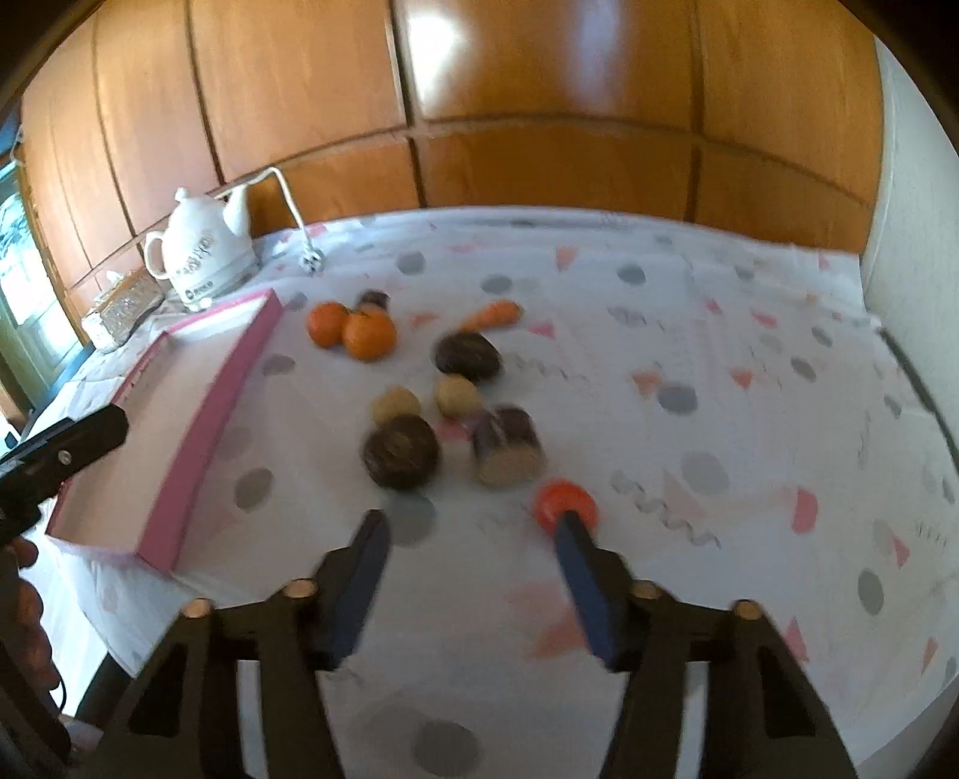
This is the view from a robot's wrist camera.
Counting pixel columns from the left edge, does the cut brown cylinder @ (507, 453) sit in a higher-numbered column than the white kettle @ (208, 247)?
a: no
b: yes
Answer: b
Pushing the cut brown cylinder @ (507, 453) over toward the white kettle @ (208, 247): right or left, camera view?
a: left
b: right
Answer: a
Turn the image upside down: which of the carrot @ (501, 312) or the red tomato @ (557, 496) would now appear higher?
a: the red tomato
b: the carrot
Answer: a
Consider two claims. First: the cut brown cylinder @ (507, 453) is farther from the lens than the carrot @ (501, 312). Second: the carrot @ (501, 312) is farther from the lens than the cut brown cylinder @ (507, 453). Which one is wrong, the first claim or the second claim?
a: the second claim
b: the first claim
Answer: b
